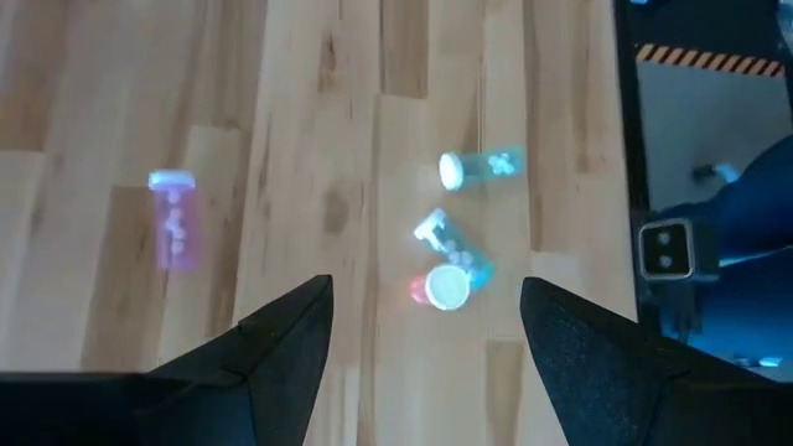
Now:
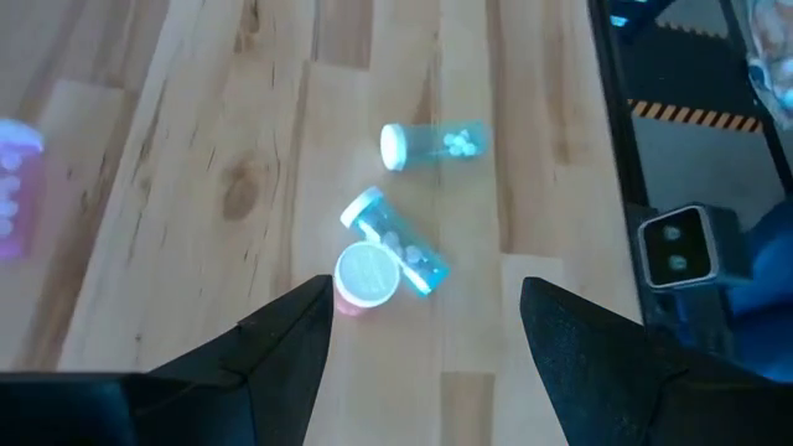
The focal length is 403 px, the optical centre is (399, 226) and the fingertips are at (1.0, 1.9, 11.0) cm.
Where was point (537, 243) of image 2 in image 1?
[559, 242]
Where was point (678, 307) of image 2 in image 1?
[663, 294]
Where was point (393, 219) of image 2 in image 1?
[451, 230]
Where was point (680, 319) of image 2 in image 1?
[664, 300]
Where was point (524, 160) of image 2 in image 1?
[552, 173]
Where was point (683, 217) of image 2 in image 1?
[672, 228]
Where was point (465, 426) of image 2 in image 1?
[503, 379]
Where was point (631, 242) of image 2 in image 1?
[632, 240]
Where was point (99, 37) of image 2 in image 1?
[214, 86]
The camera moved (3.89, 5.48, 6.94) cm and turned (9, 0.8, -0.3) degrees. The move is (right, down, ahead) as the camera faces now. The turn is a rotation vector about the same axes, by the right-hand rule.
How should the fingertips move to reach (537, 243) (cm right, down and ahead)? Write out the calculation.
In image 1: (559, 242)
Lens distortion: small
Corrected for the turn = (559, 242) rotated by (-9, -0.8, 0.3) degrees = (555, 307)
Disparity in y = 307 - 243 = 64 px
Pixels from centre = 307 - 226 = 81 px
Depth = (focal length * move down - pixels from centre * move ahead) / disparity = (403 * 5.48 - 81 * 6.94) / 64 = (2208.44 - 562.14) / 64 = 1646.3 / 64 = 25.7 cm
Right of the camera = (x - centre x) * depth / focal length = (537 - 399) * 25.7 / 403 = 8.8 cm
Down from the camera = (y - centre y) * depth / focal length = (243 - 226) * 25.7 / 403 = 1.1 cm
Offset = (right, down, depth) - fingertips = (8.8, 1.1, 25.7) - (1.0, 1.9, 11.0) = (7.8, -0.8, 14.7) cm
If I closed now, would that point be between the fingertips? no
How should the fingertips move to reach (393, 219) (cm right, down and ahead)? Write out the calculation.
In image 1: (451, 230)
Lens distortion: small
Corrected for the turn = (451, 230) rotated by (-9, -0.8, 0.3) degrees = (446, 294)
Disparity in y = 294 - 219 = 75 px
Pixels from centre = 294 - 226 = 68 px
Depth = (focal length * move down - pixels from centre * move ahead) / disparity = (403 * 5.48 - 68 * 6.94) / 75 = (2208.44 - 471.92) / 75 = 1736.52 / 75 = 23.2 cm
Right of the camera = (x - centre x) * depth / focal length = (393 - 399) * 23.2 / 403 = -0.3 cm
Down from the camera = (y - centre y) * depth / focal length = (219 - 226) * 23.2 / 403 = -0.4 cm
Offset = (right, down, depth) - fingertips = (-0.3, -0.4, 23.2) - (1.0, 1.9, 11.0) = (-1.3, -2.3, 12.2) cm
If I closed now, would that point be between the fingertips? no
